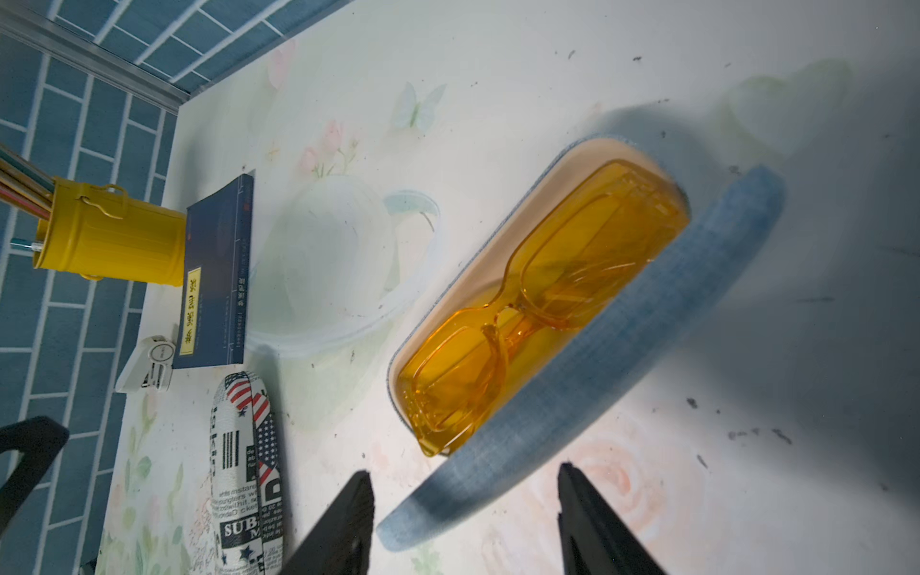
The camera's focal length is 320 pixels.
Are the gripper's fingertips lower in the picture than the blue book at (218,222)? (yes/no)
Yes.
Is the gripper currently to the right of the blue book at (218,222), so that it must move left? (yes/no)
yes
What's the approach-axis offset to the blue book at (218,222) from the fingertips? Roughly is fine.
That'd be 29 centimeters.
